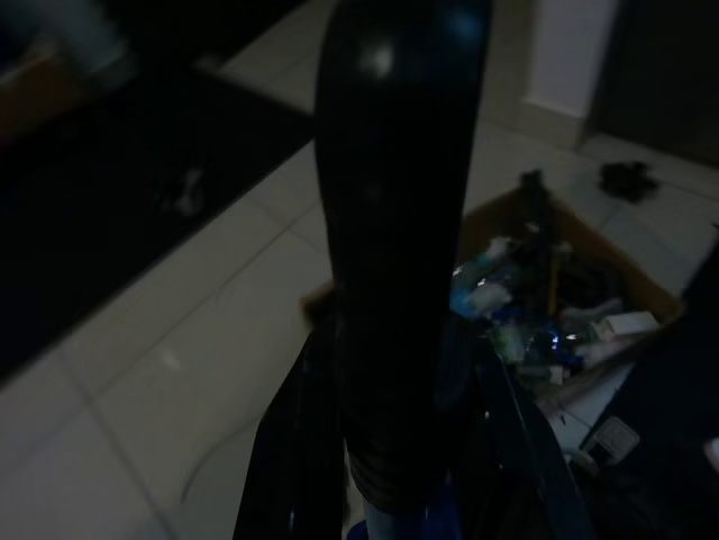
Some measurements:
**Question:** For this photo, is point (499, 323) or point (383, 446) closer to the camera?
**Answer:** point (383, 446)

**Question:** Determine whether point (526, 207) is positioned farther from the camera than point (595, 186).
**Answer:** No.

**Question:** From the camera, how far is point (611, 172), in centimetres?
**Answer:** 87.2

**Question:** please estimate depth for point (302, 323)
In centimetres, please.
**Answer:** 84.7

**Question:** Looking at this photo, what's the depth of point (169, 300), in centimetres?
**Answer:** 93.5

